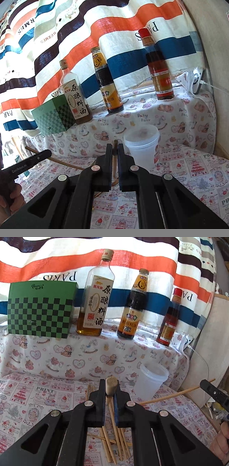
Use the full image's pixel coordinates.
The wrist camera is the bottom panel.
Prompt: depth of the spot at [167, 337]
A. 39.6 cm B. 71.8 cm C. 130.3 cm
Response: A

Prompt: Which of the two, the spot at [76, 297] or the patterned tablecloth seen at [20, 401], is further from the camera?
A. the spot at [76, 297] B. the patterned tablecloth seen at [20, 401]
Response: A

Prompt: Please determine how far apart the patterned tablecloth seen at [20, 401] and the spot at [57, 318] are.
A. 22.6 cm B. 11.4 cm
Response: A

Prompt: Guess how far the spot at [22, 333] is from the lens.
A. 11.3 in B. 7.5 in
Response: B

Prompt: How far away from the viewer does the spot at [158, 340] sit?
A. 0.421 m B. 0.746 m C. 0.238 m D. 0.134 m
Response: A

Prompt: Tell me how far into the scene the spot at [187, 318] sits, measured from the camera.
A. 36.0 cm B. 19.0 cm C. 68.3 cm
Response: A

